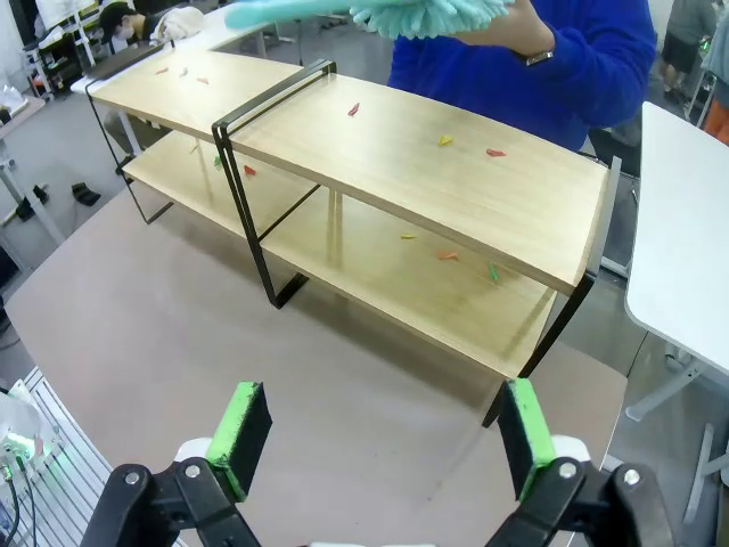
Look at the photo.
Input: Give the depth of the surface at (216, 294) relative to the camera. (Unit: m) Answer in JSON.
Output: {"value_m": 0.720}
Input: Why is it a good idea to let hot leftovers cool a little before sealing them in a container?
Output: Trapped steam turns to water inside the container and can make the food soggy.
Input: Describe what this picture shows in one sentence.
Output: A robot gripper faces two low wooden shelf units with black metal frames on a table, with small colourful bits scattered on them and a person in blue holding a fluffy teal duster above.
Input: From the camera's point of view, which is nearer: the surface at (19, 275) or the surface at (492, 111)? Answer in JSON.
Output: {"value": "surface at (492, 111)"}
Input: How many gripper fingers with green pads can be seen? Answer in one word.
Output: Two
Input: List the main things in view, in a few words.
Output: Wooden shelves, small colourful bits, teal duster, tables, gripper, people
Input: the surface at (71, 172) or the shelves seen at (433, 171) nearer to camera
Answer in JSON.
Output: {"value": "shelves seen at (433, 171)"}
